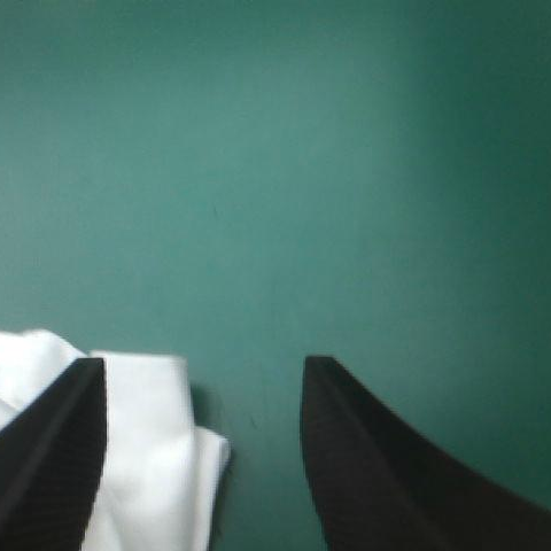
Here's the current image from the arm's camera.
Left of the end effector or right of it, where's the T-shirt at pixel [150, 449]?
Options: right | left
left
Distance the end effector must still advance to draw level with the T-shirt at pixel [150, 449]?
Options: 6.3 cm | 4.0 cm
4.0 cm
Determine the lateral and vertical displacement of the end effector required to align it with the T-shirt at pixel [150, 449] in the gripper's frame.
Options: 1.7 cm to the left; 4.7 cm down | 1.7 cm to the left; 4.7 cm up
1.7 cm to the left; 4.7 cm down
